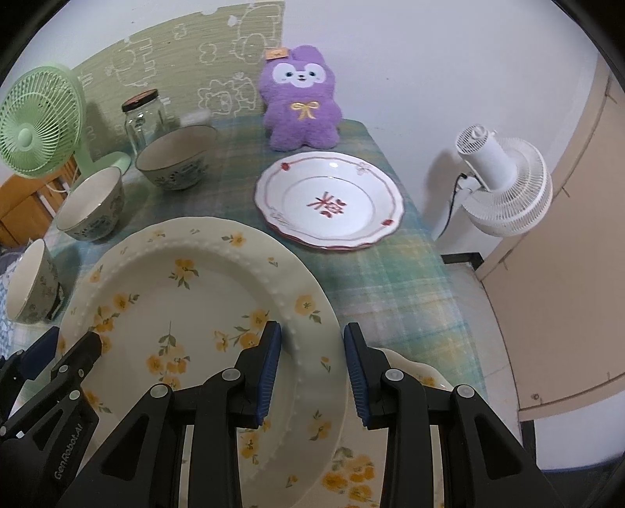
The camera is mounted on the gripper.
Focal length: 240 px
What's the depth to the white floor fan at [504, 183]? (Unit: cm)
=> 40.3 centimetres
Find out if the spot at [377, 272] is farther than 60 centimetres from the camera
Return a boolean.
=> false
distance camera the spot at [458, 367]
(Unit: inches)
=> 7.6 inches
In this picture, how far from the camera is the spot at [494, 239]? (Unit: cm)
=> 97.1 centimetres
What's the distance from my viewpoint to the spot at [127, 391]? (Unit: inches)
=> 4.7 inches
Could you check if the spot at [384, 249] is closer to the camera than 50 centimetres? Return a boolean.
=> true
